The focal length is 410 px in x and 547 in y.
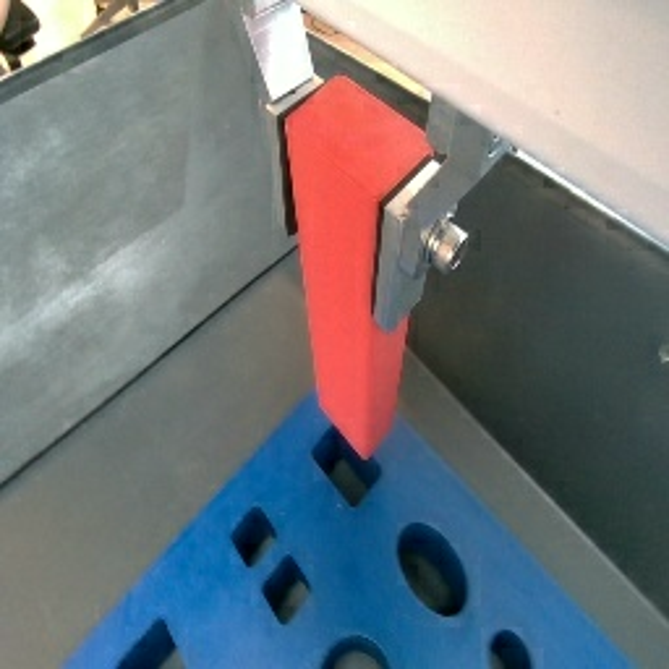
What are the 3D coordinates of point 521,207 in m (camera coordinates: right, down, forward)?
(0.125, -0.061, 0.260)

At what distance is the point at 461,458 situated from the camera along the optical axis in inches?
12.48

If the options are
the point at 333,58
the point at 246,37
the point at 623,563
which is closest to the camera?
the point at 246,37

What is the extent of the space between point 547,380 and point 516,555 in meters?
0.09

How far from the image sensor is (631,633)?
10.09 inches

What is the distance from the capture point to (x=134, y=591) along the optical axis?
24.5cm

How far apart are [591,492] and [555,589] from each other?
7.5 centimetres

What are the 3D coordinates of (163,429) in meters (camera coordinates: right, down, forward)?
(-0.141, 0.062, 0.351)

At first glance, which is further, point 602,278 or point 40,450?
point 40,450

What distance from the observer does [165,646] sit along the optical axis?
256mm

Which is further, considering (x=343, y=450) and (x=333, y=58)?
(x=333, y=58)

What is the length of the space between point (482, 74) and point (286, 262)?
0.37m

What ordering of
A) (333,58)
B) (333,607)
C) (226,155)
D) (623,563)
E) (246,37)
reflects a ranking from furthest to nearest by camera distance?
(226,155) > (333,58) > (623,563) > (333,607) > (246,37)

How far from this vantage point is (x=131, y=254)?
1.229 ft

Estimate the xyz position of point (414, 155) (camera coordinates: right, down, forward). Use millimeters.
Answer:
(24, -37, 113)

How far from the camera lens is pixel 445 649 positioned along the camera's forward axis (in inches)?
8.59

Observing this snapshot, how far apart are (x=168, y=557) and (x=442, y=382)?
0.760 feet

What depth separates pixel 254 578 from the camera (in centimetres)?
24.2

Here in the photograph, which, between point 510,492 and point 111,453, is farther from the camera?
point 111,453

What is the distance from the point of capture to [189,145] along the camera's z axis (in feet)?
1.30

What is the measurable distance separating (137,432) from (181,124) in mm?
223

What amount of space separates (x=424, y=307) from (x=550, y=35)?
28.9 cm

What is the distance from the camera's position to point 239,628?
0.757 feet
